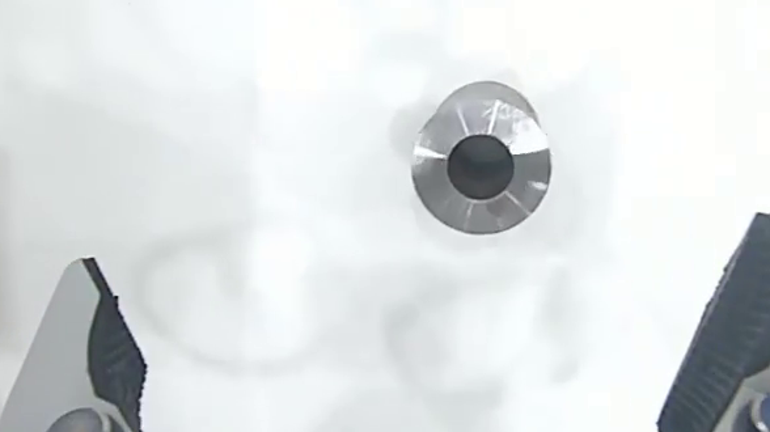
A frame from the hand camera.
Along the camera's viewing axis, the small metal socket is 17.2 centimetres out.
Measured across, the small metal socket comes to 3.7 centimetres.
